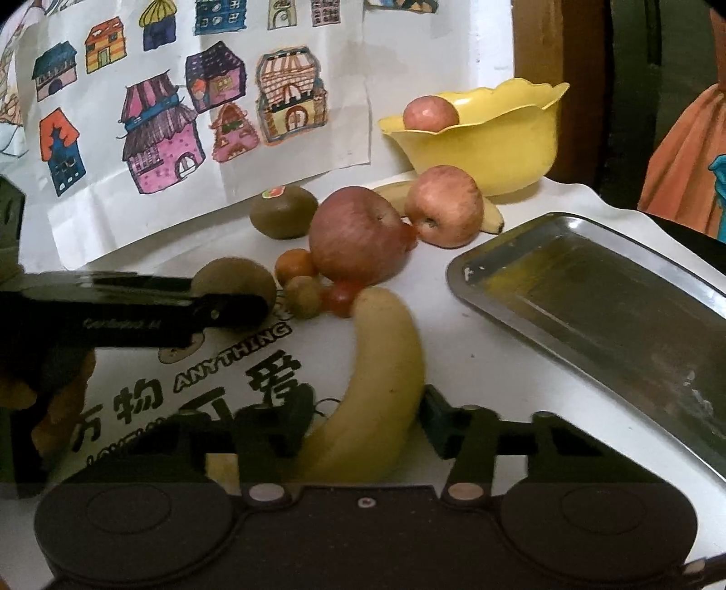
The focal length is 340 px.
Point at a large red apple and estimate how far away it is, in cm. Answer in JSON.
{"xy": [359, 238], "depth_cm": 20.9}
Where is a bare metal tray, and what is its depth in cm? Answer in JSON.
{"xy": [613, 308], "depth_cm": 20.0}
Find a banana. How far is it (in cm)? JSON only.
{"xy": [356, 447], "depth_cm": 10.9}
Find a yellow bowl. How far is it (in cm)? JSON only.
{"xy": [502, 142], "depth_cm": 25.5}
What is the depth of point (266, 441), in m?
0.07
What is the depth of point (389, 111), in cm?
37.2
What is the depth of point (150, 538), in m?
0.04
